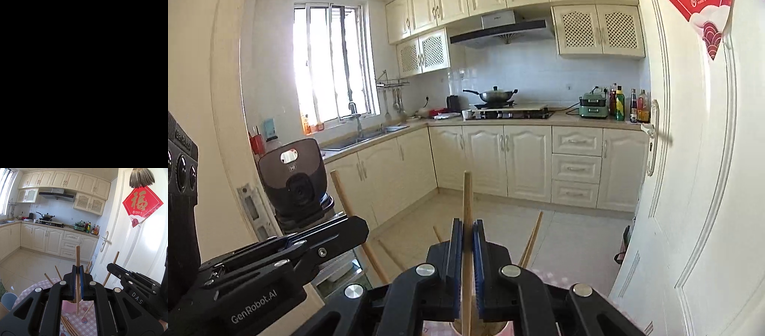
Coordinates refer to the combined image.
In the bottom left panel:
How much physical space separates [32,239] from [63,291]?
6.820 feet

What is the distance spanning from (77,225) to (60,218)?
635mm

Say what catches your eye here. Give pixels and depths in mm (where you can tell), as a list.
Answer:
- pink checked table (87, 320)
- blue stool (8, 299)
- wooden chopstick (77, 258): 126 mm
- pink cup (69, 307): 258 mm

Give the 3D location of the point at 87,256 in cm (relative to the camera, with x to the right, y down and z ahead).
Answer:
(10.1, 11.6, 204.3)

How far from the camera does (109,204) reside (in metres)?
1.506

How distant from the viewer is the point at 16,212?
1.574 metres

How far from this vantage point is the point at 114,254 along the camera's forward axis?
707mm

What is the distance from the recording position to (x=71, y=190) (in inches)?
58.91

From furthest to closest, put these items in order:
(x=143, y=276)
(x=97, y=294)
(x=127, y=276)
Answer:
1. (x=143, y=276)
2. (x=127, y=276)
3. (x=97, y=294)

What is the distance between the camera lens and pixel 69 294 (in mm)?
69

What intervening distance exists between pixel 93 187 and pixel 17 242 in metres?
2.386

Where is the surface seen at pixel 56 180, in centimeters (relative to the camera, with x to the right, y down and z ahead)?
(-63.5, -173.8, 127.4)

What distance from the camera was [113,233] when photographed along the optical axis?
759 mm

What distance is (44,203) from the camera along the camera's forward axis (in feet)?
5.918

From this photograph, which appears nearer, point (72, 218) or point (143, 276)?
point (143, 276)

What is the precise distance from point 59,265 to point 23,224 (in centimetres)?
137.3

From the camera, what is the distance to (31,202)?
60.09 inches

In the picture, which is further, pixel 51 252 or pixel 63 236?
pixel 51 252
